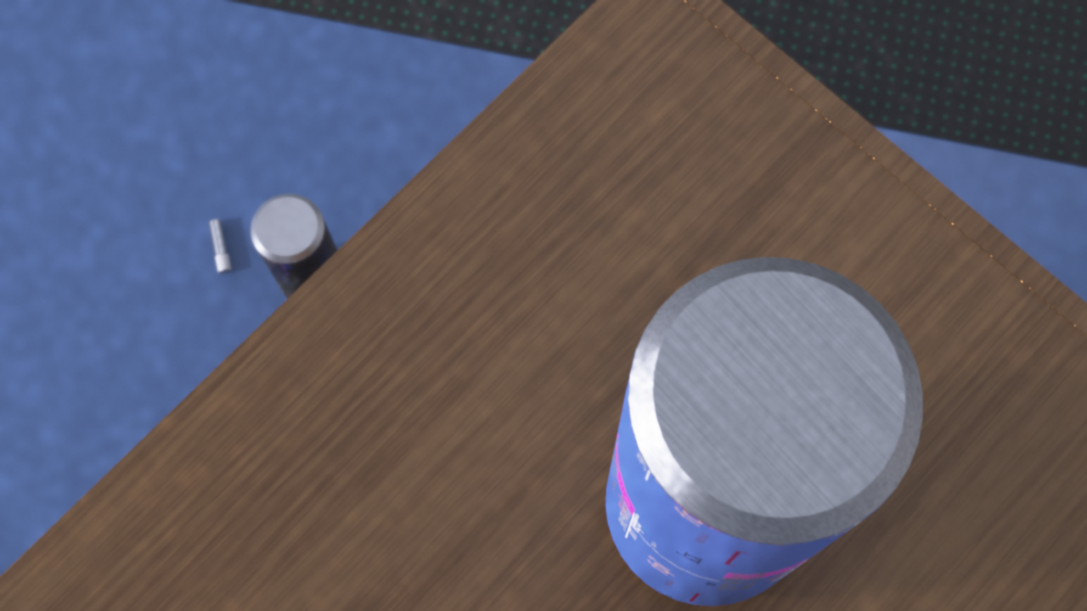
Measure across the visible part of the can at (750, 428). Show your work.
Actual size ~ 5.2 cm
Edges: (662, 305), (832, 542)
Apparent size = sqrt((832 - 662)**2 + (542 - 305)**2) = 292 px
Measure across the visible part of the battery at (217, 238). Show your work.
Actual size ~ 4.5 cm
Edges: (214, 220), (225, 272)
Apparent size = sqrt((225 - 214)**2 + (272 - 220)**2) = 53 px
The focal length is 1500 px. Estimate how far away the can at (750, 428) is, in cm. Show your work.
Depth = focal length * actual size / apparent size = 1500 * 5.2 / 292 = 26.7 cm
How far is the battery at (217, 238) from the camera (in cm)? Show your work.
Depth = focal length * actual size / apparent size = 1500 * 4.5 / 53 = 127.4 cm
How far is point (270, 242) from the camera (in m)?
1.079
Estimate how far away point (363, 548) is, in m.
0.394
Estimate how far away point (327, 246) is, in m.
1.107
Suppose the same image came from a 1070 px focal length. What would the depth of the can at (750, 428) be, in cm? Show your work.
Depth = focal length * actual size / apparent size = 1070 * 5.2 / 292 = 19.1 cm
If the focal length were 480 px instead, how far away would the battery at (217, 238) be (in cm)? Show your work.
Depth = focal length * actual size / apparent size = 480 * 4.5 / 53 = 40.8 cm
